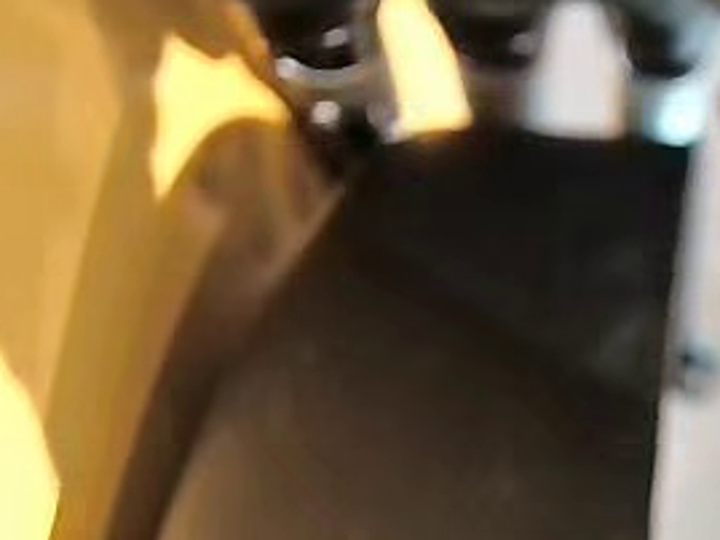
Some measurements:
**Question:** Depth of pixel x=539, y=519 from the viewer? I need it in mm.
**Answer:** 69

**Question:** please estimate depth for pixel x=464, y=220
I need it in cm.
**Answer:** 9.1

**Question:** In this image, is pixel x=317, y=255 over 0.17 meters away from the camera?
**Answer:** No

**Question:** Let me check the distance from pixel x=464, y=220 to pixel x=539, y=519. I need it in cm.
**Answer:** 3.6

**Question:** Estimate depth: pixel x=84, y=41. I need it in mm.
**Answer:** 96

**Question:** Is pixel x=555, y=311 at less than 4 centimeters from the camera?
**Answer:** No

